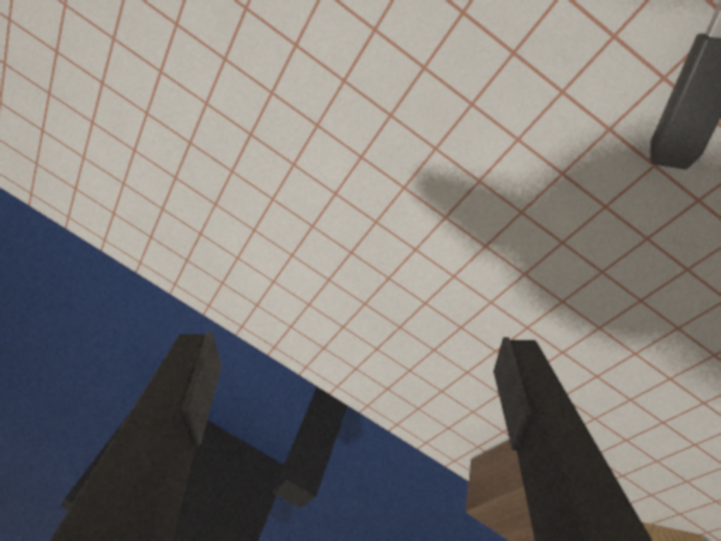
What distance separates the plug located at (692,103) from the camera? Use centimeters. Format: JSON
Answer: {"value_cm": 16.5}
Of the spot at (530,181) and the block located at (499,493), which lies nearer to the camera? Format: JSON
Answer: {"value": "spot at (530,181)"}
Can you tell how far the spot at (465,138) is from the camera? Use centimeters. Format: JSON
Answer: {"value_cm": 19.9}
